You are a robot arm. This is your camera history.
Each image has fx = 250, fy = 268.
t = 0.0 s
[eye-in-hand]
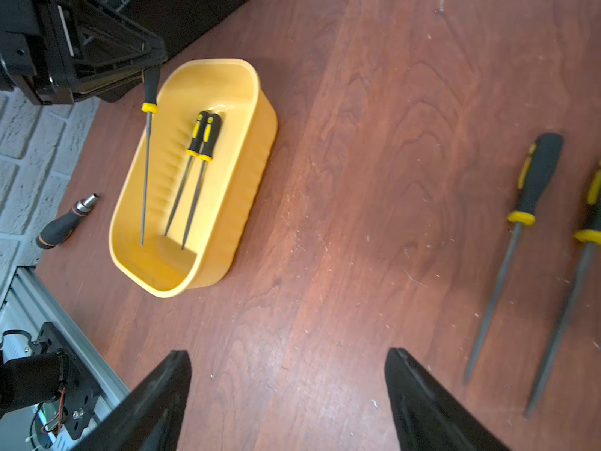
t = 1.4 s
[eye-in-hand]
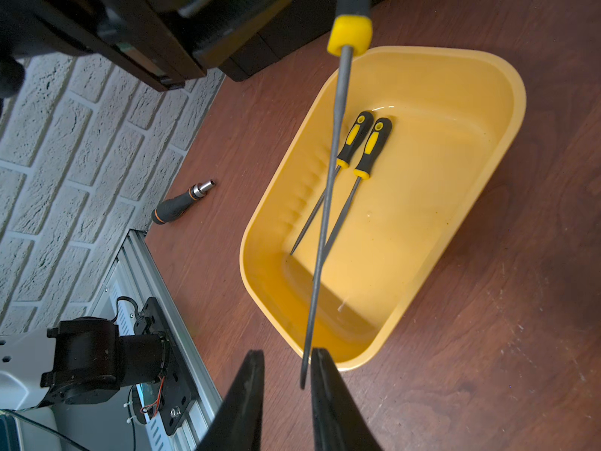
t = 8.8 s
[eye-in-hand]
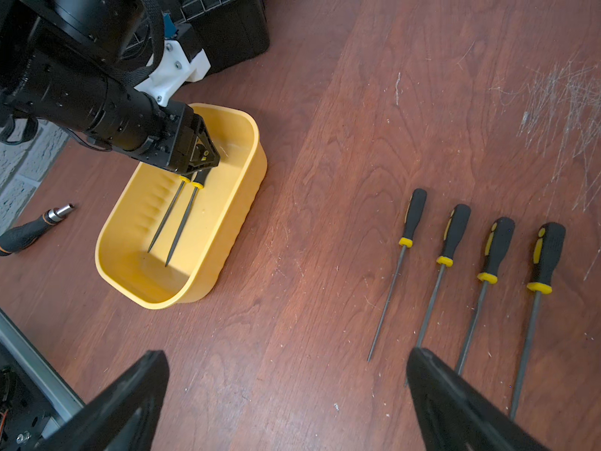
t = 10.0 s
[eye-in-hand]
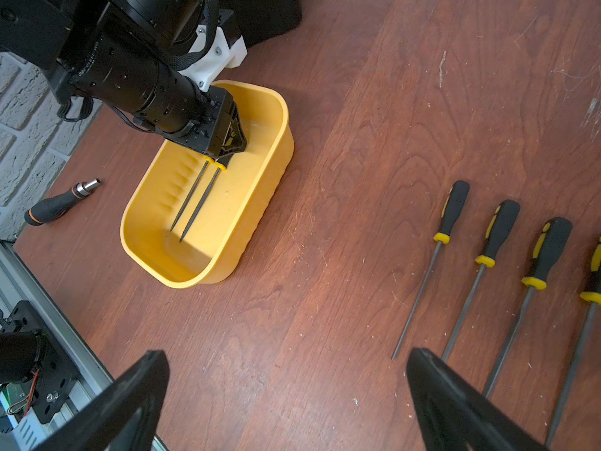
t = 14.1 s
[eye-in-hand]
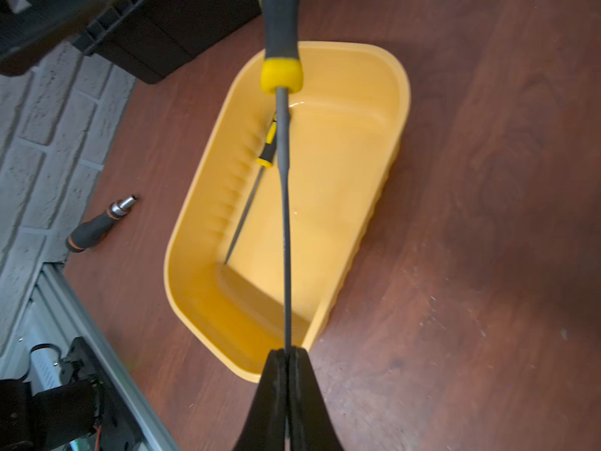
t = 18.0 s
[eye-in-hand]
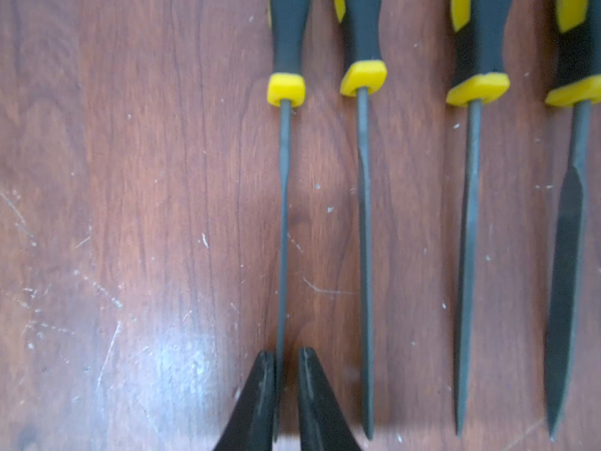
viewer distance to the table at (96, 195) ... 9.1 centimetres
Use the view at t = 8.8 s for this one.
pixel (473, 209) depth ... 27.9 centimetres
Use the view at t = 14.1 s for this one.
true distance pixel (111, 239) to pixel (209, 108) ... 26.3 centimetres
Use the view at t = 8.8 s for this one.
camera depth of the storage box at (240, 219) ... 32.2 centimetres
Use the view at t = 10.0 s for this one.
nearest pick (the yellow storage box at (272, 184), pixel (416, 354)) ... pixel (416, 354)
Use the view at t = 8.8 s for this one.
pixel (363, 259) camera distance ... 28.8 centimetres
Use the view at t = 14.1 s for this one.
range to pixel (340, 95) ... 24.5 centimetres
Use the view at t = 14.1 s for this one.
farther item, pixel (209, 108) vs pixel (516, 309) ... pixel (209, 108)
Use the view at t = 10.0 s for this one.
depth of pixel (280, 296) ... 29.3 centimetres
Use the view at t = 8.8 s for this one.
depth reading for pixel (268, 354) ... 28.1 centimetres
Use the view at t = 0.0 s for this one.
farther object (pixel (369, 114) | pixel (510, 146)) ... pixel (369, 114)
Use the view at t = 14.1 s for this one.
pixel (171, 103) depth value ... 39.8 centimetres
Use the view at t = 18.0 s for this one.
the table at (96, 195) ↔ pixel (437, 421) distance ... 15.3 centimetres
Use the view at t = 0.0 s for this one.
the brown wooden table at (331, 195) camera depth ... 25.9 centimetres
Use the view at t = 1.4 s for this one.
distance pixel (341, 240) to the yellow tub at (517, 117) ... 16.1 centimetres
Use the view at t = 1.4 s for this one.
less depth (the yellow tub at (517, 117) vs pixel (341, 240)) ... the yellow tub at (517, 117)
